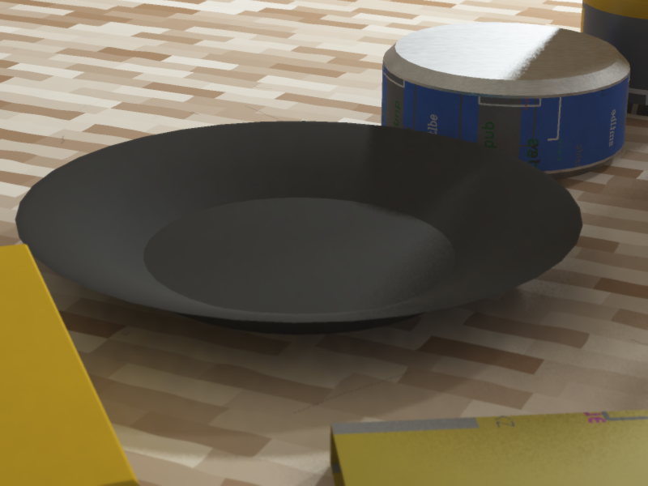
Question: The spot at pixel (312, 240) or the spot at pixel (463, 368): which one is farther away from the camera? Answer in a sentence.
Answer: When the spot at pixel (312, 240) and the spot at pixel (463, 368) are compared by camera distance, the farther is the spot at pixel (312, 240).

Question: What's the camera's distance to the can seen at (512, 91)? Answer in a sentence.
Answer: The z-distance from the camera to the can seen at (512, 91) is 19.8 in.

Question: camera to the spot at pixel (575, 436) distance pls
Tell me briefly.
Answer: The depth of the spot at pixel (575, 436) is 13.2 in.

Question: I'd like the distance from the camera to the plate seen at (299, 223). Answer in a sentence.
Answer: The z-distance from the camera to the plate seen at (299, 223) is 18.5 in.

Question: What distance separates the plate seen at (299, 223) from the can seen at (512, 91)? Answer in a sentence.
Answer: Measured point to point, the plate seen at (299, 223) and the can seen at (512, 91) are 3.4 in apart.

